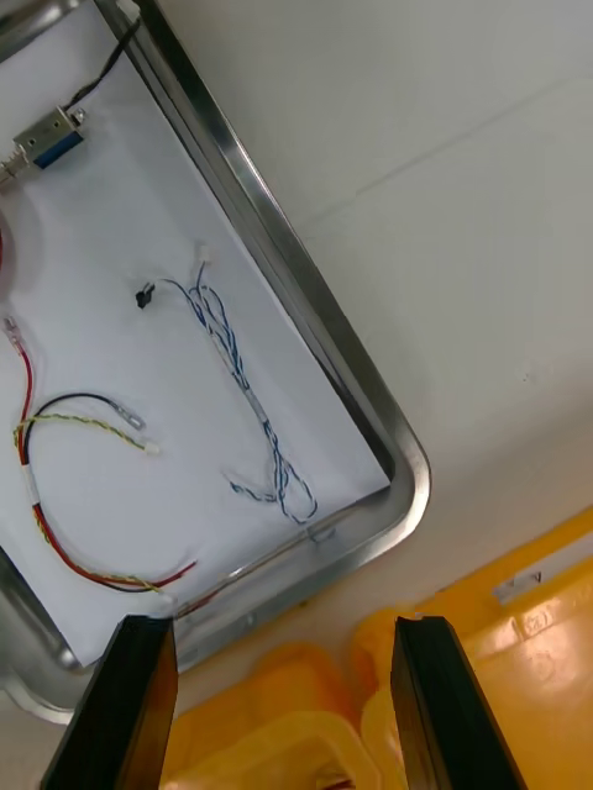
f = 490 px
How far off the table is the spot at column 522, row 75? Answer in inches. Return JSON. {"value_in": 0.0}
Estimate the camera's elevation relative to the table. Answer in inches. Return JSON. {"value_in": 10.8}
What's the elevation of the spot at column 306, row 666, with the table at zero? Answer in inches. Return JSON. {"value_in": 0.7}
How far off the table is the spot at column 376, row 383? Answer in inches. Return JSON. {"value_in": 1.2}
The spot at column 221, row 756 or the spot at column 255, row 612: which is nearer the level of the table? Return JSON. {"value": "spot at column 255, row 612"}
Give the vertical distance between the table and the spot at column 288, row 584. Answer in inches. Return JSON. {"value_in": 1.2}
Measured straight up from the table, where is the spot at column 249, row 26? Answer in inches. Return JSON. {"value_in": 0.0}
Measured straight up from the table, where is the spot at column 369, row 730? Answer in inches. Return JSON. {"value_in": 2.6}
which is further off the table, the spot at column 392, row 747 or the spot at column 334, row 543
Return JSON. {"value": "spot at column 392, row 747"}
